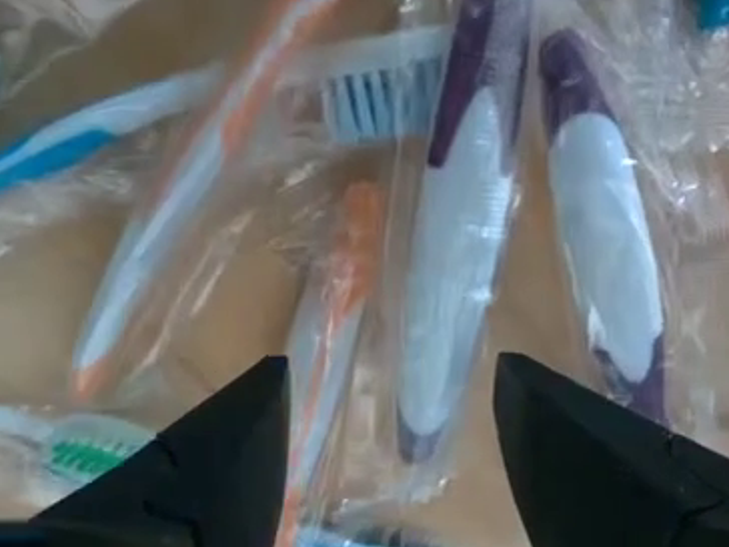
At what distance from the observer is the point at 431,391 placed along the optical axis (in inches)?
4.39

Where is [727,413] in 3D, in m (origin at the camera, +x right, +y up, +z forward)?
(0.087, -0.033, 0.157)

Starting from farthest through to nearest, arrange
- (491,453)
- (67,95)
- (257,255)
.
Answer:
1. (491,453)
2. (257,255)
3. (67,95)

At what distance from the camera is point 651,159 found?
11.8 centimetres

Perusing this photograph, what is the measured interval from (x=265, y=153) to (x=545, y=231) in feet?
0.181

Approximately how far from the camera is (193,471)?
0.215 feet

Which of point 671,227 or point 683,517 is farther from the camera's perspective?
point 671,227

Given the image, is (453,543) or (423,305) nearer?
(423,305)

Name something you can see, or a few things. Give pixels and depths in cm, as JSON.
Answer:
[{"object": "orange-handled brush", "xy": [317, 373], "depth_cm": 13.7}]

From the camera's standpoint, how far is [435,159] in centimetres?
9.6

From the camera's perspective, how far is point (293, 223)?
11.9 cm

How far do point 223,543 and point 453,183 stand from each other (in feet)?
0.192

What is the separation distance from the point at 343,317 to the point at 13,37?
0.244 ft

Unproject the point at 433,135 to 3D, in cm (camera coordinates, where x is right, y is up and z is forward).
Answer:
(1.0, 2.0, 9.6)

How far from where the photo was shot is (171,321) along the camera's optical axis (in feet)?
0.440

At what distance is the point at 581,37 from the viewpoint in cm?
10.3

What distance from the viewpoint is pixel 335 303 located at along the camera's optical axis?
0.423 ft

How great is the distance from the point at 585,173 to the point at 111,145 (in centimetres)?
7.7
